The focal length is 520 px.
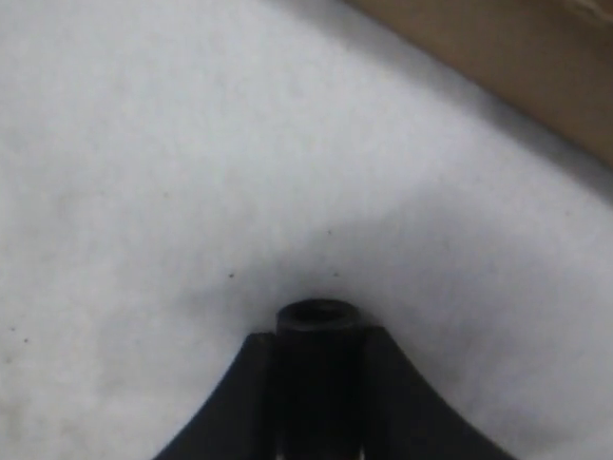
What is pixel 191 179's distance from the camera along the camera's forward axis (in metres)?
0.112

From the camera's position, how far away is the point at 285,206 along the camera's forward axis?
11.4cm

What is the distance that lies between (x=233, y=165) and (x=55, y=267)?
1.79 inches

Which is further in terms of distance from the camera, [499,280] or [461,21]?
[499,280]

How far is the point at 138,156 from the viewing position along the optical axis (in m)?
0.111

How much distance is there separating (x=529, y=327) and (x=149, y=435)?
0.093 metres

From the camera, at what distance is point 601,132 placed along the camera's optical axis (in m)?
0.092

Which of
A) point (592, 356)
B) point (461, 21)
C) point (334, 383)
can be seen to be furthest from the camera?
point (592, 356)

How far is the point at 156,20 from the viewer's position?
0.344 feet

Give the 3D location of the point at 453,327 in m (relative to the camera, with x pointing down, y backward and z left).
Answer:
(0.023, -0.121, -0.034)

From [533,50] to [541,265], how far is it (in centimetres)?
5.8

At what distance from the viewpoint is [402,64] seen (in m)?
0.108

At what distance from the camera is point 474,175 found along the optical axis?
0.114m

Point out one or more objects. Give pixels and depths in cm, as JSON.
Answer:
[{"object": "black sleeve", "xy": [318, 393], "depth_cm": 10.2}]

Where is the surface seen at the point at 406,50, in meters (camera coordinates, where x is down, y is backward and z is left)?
(-0.038, -0.107, -0.021)

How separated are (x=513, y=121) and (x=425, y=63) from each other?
0.023m

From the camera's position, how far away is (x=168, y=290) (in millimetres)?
118
